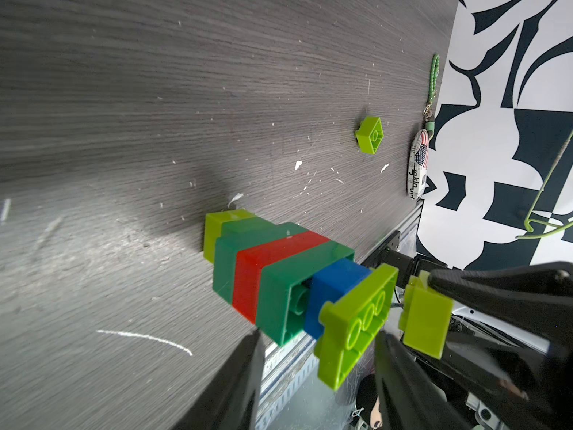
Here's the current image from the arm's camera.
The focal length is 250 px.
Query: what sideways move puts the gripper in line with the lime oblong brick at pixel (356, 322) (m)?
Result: right: 0.017
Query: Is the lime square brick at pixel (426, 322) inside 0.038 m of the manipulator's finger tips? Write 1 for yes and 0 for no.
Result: 0
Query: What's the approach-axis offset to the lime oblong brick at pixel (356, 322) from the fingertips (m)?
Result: 0.006
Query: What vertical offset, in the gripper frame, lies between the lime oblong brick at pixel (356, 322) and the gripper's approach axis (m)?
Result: up: 0.007
